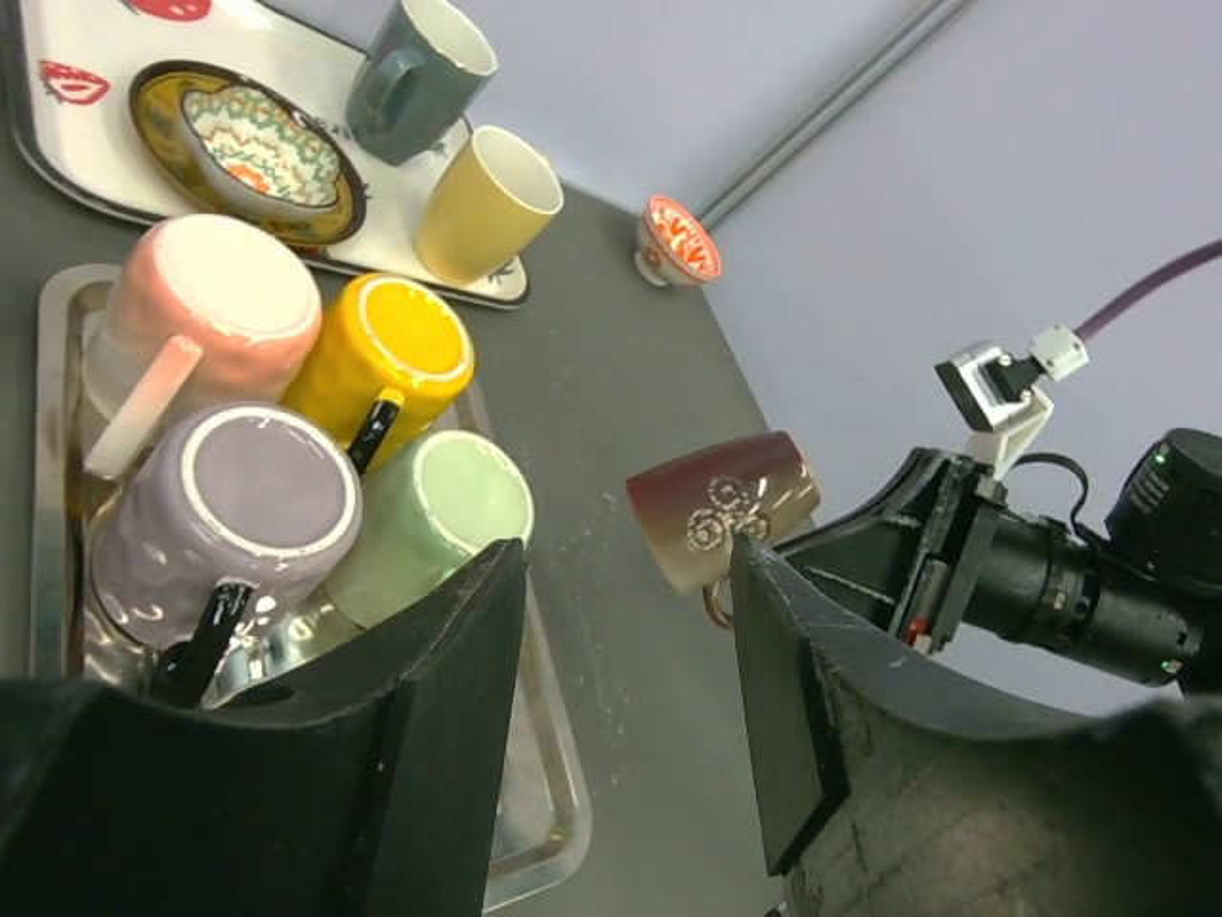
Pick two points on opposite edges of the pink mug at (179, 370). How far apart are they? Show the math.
Physical size ≈ 13.0 cm
Opposite edges: (120, 474), (261, 231)
Size in the image = √((261 - 120)² + (474 - 231)²) = 281 px
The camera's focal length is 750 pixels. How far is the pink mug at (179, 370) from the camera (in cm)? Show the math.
Depth = focal length × physical size / size in the image = 750 × 13.0 / 281 = 34.7 cm
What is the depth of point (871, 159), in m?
0.87
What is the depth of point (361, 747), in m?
0.06
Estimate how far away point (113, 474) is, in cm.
32.0
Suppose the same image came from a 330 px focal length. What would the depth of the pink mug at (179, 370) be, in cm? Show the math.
Depth = focal length × physical size / size in the image = 330 × 13.0 / 281 = 15.3 cm
